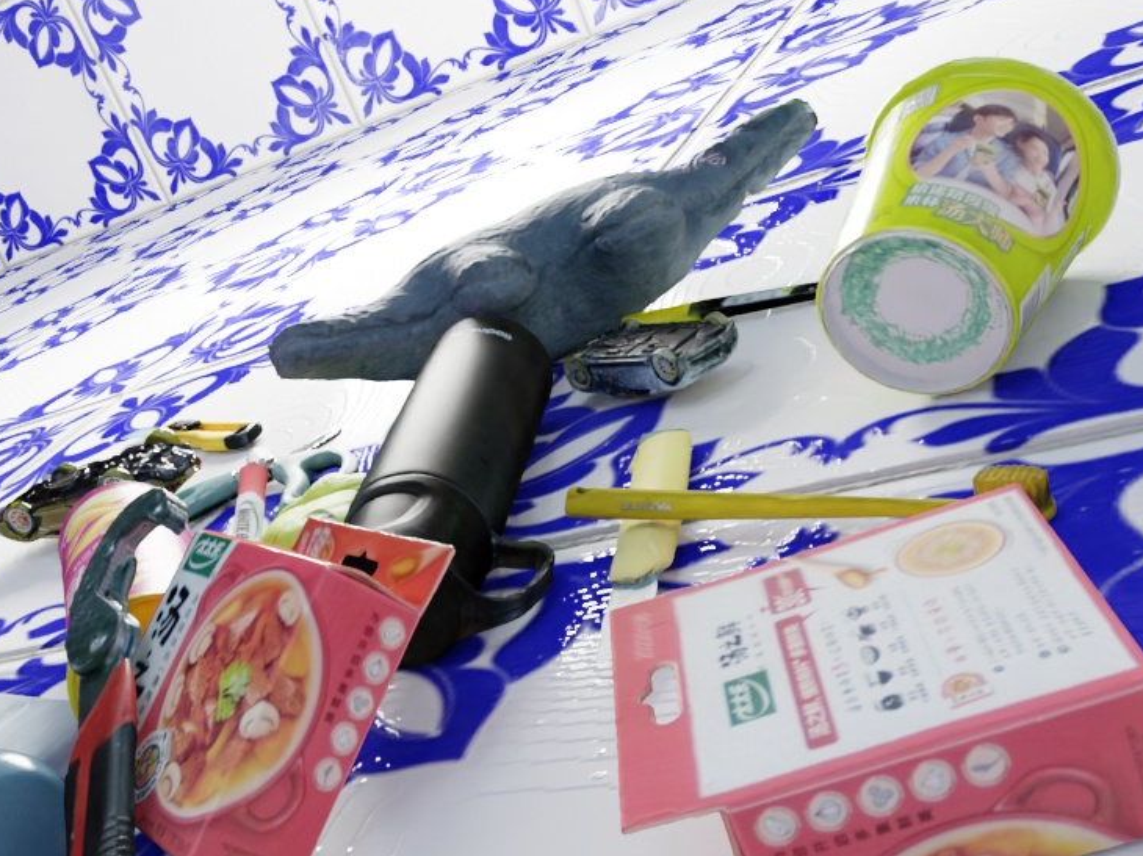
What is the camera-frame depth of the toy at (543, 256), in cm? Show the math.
Edge pixels: (279, 374), (818, 124)
Real span parallel to the image plane ≈ 34.4 cm
Span in the image = √((818 - 279)² + (374 - 124)²) = 594 px
Focal length ≈ 1440 px
Distance = focal length · real span / span in the image = 1440 · 34.4 / 594 = 83.4 cm
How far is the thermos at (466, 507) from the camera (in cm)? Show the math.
Edge pixels: (450, 327), (448, 650)
Real span parallel to the image plane ≈ 14.7 cm
Span in the image = √((450 - 448)² + (650 - 327)²) = 323 px
Distance = focal length · real span / span in the image = 1440 · 14.7 / 323 = 65.5 cm
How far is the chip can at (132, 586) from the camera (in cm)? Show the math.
Edge pixels: (177, 496), (74, 713)
Real span parallel to the image plane ≈ 11.0 cm
Span in the image = √((177 - 74)² + (713 - 496)²) = 240 px
Distance = focal length · real span / span in the image = 1440 · 11.0 / 240 = 66.0 cm
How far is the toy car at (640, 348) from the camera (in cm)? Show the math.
Edge pixels: (563, 361), (736, 346)
Real span parallel to the image plane ≈ 8.9 cm
Span in the image = √((736 - 563)² + (361 - 346)²) = 174 px
Distance = focal length · real span / span in the image = 1440 · 8.9 / 174 = 73.7 cm
